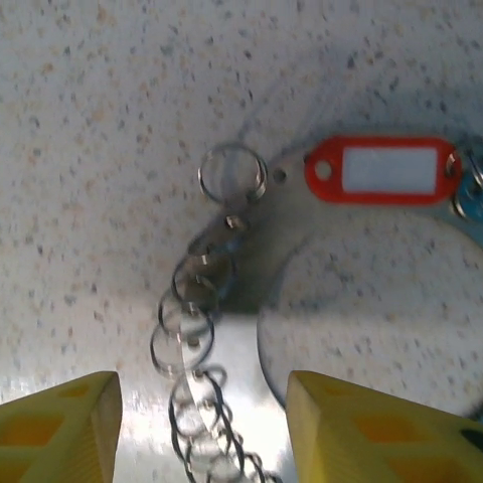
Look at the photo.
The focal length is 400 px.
What move in the gripper's own frame would carry the fingertips to the red-tagged key at x=382, y=169?
Answer:
Right by 59 millimetres, up by 38 millimetres, forward by 58 millimetres
